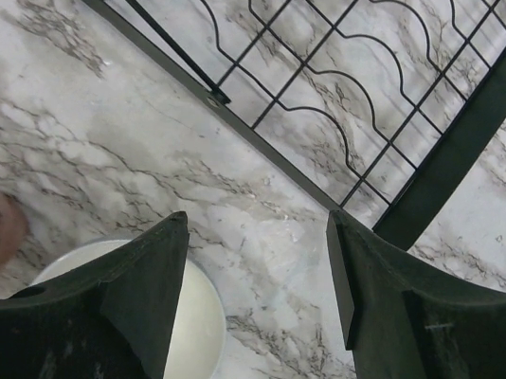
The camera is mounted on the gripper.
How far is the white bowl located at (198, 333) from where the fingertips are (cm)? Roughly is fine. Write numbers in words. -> Thirteen centimetres.
